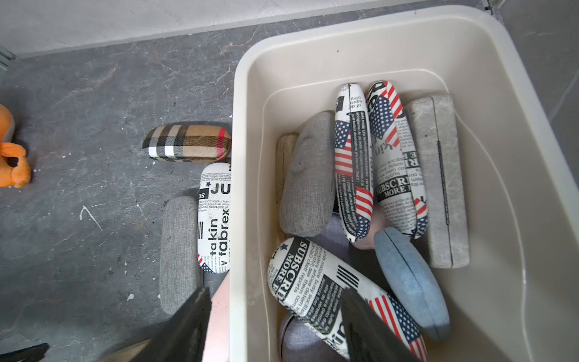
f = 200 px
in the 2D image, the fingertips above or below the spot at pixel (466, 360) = above
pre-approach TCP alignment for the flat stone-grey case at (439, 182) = 154mm right, then 0mm up
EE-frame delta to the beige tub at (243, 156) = 31mm left, then 30mm up, then 97mm forward
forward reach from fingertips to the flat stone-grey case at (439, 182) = 113mm
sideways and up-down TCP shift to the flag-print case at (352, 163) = 73mm right, then 12mm up
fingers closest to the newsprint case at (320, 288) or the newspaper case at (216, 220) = the newsprint case
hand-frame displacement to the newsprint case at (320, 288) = 34mm right, then 66mm down, then 54mm forward
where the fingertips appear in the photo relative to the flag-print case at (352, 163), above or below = below
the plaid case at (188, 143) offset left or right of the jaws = 155mm left
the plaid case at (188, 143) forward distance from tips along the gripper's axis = 269mm
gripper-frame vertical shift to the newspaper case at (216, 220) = 97mm down
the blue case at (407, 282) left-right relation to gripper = right
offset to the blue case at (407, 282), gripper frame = 100mm right, then 48mm down, then 47mm forward
